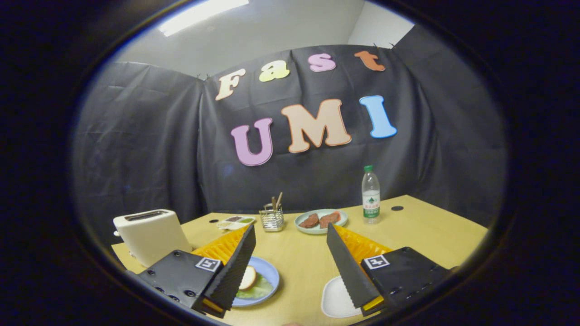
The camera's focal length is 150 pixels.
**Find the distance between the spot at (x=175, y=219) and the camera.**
~30 centimetres

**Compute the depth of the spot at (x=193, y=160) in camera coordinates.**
~96 centimetres

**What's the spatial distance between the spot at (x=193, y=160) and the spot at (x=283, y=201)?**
~78 centimetres

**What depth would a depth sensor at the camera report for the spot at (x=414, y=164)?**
~68 centimetres

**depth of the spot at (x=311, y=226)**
~52 centimetres

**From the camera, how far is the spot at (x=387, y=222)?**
~43 centimetres

